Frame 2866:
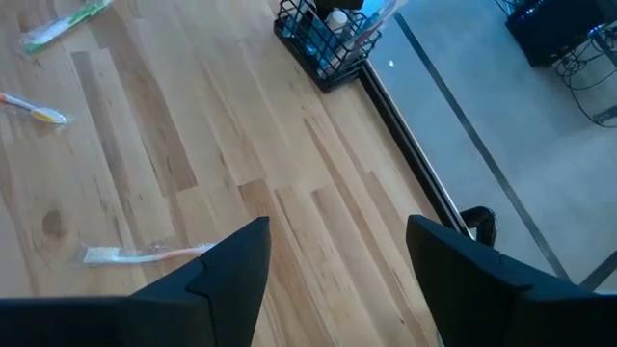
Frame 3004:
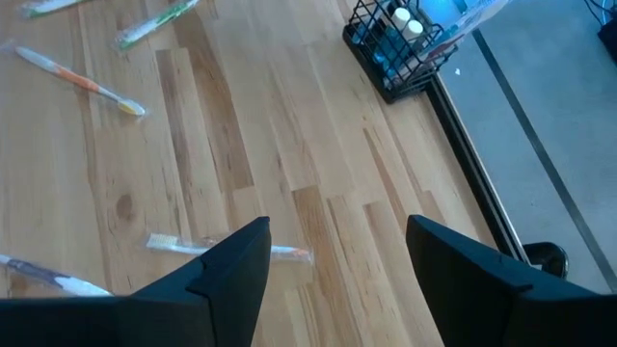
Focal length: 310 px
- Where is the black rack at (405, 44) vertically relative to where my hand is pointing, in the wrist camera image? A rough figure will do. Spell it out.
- up by seven centimetres
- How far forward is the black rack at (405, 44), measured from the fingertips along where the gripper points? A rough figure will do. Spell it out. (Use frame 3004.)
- thirty-eight centimetres
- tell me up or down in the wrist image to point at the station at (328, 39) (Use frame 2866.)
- up
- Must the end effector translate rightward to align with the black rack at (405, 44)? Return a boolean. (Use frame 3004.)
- true
